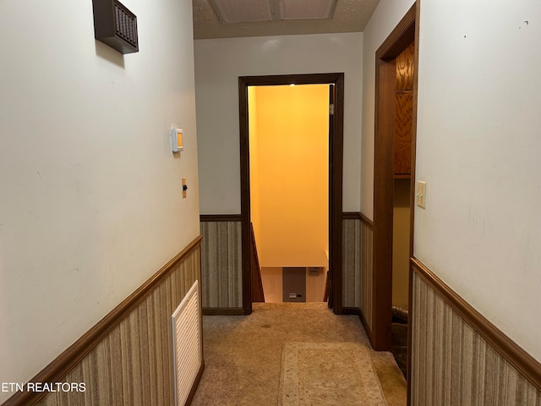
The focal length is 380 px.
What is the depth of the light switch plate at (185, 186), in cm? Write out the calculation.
Endpoints: (184, 177), (185, 198)
True size ≈ 11.1 cm
Apparent size = √((185 − 184)² + (198 − 177)²) = 21 px
Depth = focal length × true size / apparent size = 380 × 11.1 / 21 = 200.9 cm
